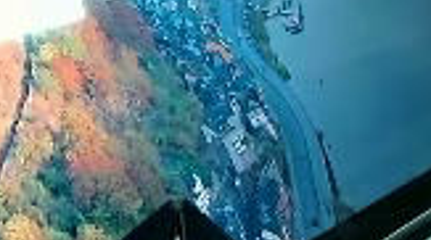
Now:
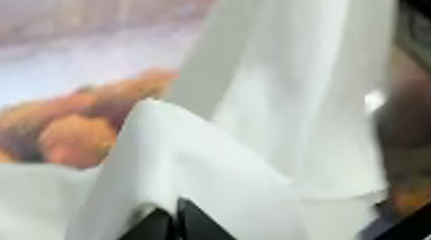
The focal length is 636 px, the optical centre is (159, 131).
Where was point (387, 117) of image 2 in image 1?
out of view
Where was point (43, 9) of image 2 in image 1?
out of view
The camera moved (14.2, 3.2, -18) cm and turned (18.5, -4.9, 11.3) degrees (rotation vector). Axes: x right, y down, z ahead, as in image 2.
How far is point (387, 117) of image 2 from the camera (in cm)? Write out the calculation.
In image 1: out of view, so can't triangulate
Depth by eye ~ 93.7 cm
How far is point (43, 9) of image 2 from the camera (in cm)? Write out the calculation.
In image 1: out of view, so can't triangulate
Depth by eye ~ 87.2 cm
